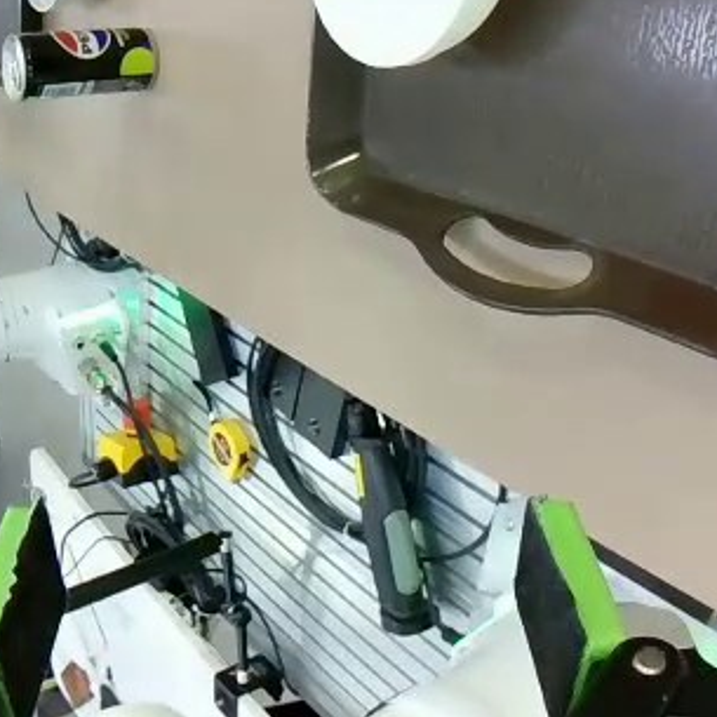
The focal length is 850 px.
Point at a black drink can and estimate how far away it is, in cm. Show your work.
Position in the image: (78, 64)
Endpoints: (2, 68), (157, 57)
Apparent size = √((157 − 2)² + (68 − 57)²) = 155 px
Physical size ≈ 12.3 cm
Depth = focal length × physical size / apparent size = 850 × 12.3 / 155 = 67.5 cm
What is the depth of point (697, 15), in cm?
29.8
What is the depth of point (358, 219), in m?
0.454
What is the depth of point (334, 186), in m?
0.474
